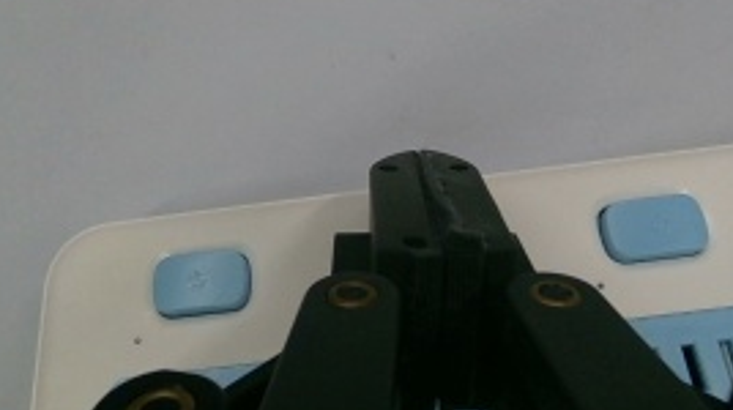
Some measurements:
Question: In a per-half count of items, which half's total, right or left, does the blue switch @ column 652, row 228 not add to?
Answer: Left.

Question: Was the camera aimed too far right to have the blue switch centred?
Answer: No.

